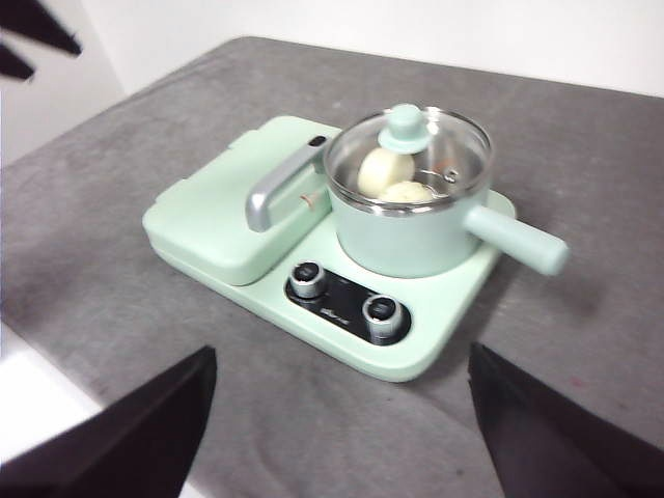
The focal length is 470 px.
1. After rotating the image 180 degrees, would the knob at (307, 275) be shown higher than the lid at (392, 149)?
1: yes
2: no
1
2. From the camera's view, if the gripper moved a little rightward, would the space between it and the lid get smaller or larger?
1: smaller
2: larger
1
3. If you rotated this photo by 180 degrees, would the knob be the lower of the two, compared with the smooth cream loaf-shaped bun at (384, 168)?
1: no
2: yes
1
